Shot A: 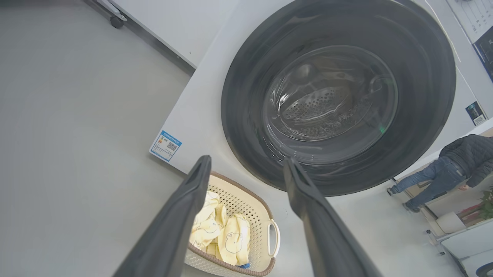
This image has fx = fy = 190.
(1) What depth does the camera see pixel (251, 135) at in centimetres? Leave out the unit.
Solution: 47.9
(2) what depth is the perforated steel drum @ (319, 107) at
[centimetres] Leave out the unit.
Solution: 49.3
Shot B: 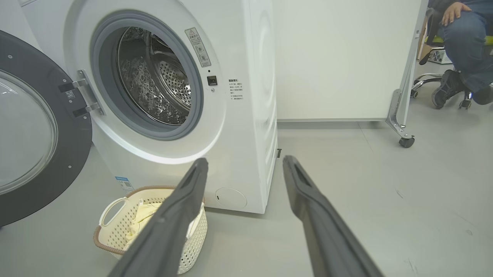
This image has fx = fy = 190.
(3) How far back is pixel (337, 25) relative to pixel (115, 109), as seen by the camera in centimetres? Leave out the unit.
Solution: 27.2
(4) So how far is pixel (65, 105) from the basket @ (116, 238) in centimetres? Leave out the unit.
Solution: 39.9
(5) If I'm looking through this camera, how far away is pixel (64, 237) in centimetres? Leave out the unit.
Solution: 66.3
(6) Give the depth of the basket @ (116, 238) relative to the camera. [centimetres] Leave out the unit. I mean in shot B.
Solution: 55.2
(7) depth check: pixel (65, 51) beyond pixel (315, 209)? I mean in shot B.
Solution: yes
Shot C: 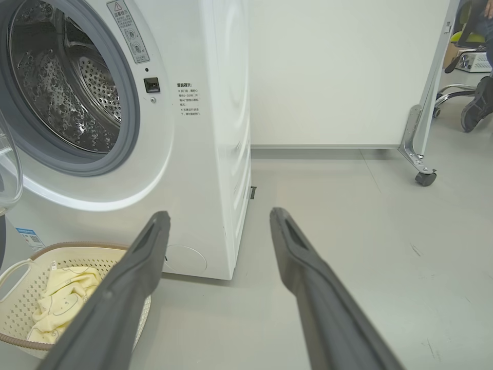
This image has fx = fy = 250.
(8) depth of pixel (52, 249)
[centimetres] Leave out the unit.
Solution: 53.4
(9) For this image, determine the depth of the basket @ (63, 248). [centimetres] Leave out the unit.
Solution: 54.1
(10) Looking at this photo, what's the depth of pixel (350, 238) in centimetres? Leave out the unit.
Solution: 72.5
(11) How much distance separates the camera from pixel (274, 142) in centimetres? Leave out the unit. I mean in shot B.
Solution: 82.1
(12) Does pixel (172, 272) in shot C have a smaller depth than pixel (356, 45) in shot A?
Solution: no
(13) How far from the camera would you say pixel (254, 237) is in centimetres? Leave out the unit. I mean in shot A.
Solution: 57.5
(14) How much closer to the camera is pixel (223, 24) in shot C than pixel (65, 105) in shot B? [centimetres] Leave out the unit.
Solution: 11.1
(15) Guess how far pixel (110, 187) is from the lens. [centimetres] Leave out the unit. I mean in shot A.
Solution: 48.7
